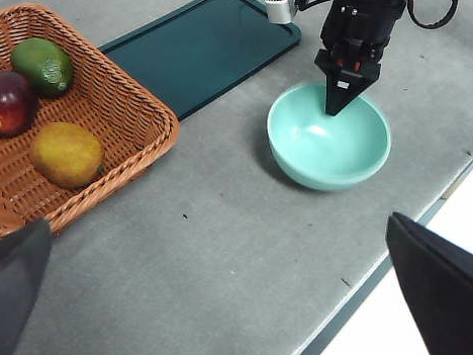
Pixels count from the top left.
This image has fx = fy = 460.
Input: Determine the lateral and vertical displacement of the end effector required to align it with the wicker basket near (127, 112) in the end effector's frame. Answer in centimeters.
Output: 10.0cm to the left, 9.3cm down.
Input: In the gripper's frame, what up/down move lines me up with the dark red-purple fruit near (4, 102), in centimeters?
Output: 7.5cm down.
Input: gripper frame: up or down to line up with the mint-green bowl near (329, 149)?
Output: Down.
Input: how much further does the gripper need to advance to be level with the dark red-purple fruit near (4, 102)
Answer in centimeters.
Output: About 32.9cm.
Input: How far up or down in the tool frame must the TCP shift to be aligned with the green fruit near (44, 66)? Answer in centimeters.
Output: 5.1cm down.
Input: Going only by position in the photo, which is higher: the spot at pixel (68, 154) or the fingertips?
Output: The spot at pixel (68, 154).
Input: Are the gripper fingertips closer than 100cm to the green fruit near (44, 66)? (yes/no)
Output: Yes.
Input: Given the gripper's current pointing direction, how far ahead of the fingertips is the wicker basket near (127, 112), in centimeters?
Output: About 35.1cm.
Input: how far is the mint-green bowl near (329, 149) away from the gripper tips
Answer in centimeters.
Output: About 39.4cm.
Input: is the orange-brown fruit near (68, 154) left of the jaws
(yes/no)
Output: Yes.
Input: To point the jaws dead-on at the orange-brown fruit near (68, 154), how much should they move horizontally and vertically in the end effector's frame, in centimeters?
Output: 14.3cm to the left, 11.0cm down.
